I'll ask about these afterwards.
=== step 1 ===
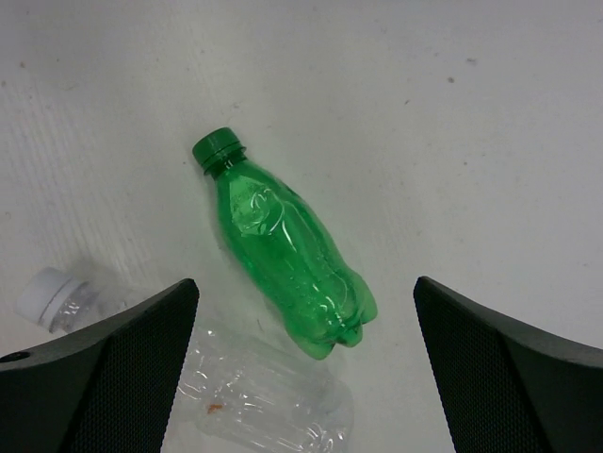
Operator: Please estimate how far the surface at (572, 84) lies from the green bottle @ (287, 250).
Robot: 13.4in.
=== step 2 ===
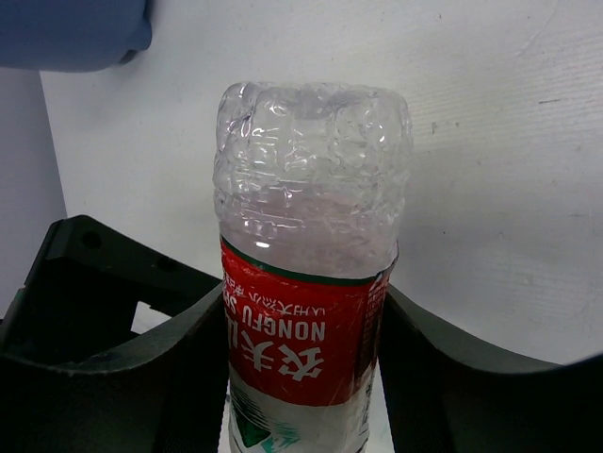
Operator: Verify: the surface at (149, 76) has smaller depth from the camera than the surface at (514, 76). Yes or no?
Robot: No.
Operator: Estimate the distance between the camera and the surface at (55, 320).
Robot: 5.8in.
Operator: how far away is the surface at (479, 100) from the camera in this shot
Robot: 8.5in.
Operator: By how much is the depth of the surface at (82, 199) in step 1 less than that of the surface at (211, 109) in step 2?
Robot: 4.5in.
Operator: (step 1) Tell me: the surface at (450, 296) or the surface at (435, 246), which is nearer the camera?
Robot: The surface at (450, 296).
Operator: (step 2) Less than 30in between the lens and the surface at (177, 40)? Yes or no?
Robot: Yes.
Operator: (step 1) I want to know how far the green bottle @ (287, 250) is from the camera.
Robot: 9.0in.
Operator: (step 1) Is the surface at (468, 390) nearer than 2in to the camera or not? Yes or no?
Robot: No.
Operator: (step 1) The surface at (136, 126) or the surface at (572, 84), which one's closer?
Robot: The surface at (136, 126).
